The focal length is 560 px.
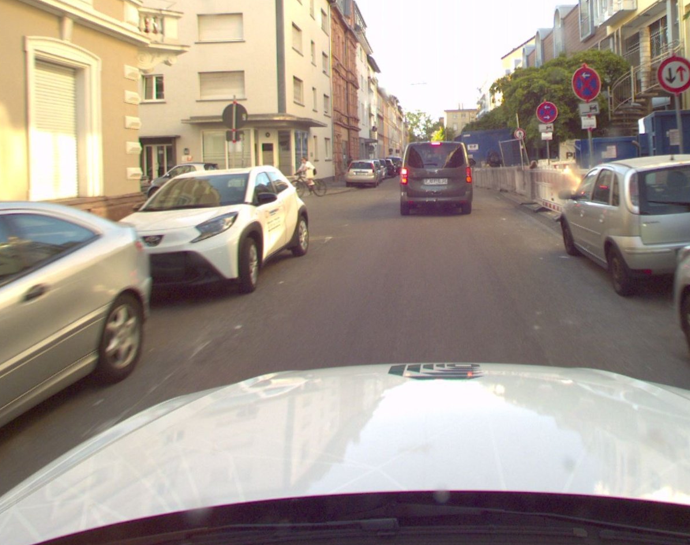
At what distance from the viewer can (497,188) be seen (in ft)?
69.9

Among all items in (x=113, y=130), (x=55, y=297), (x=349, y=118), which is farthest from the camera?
(x=349, y=118)

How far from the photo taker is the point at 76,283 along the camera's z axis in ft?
13.3

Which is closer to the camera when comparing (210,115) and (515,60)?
(210,115)

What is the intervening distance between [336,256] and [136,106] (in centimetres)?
662

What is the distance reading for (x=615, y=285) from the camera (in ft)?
19.2

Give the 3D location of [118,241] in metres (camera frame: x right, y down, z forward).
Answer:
(-1.70, -0.27, 4.64)

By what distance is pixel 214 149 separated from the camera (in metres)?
26.8

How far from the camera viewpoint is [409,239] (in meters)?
10.2

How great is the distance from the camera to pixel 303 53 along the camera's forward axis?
29197 mm

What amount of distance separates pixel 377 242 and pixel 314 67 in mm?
24590

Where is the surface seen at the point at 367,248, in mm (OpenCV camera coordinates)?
(414, -408, 9557)

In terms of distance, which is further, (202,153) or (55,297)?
(202,153)

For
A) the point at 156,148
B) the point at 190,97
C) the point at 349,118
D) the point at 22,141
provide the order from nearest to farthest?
the point at 22,141
the point at 190,97
the point at 156,148
the point at 349,118

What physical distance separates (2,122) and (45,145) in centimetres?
141

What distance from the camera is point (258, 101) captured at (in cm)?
2593

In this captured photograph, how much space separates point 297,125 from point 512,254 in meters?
21.4

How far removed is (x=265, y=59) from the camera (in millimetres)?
25520

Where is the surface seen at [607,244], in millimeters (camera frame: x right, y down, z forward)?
(3041, -282, 6200)

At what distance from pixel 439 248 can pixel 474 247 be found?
594mm

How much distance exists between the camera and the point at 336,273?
7722 millimetres

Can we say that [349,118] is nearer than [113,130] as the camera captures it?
No

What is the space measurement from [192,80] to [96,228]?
23762 millimetres
